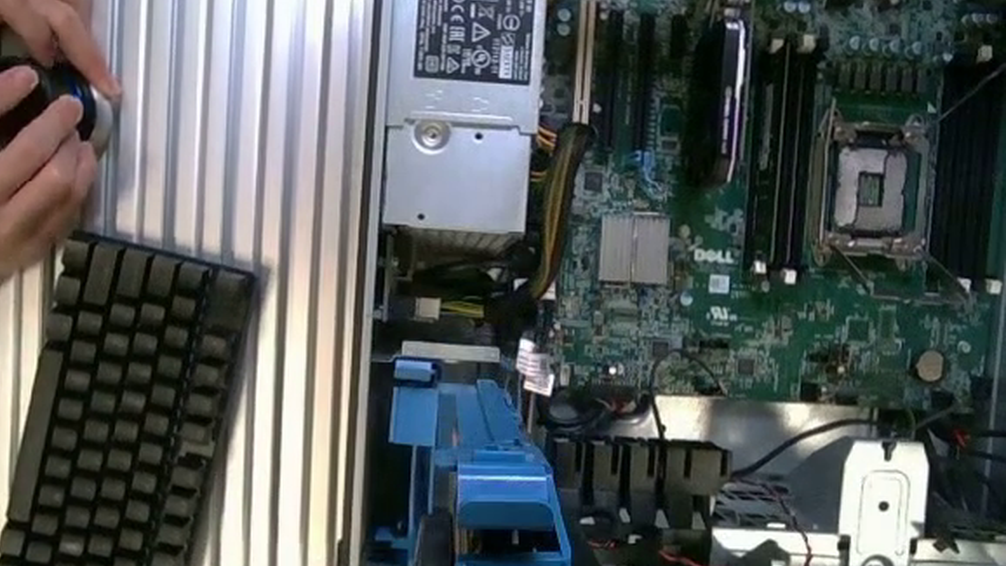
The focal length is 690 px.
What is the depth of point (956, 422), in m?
0.456
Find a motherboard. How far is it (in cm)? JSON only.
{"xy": [787, 215], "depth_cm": 44.2}
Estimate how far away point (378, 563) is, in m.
0.353
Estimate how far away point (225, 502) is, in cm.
47.9
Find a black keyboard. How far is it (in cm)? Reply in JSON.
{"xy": [122, 446], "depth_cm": 44.1}
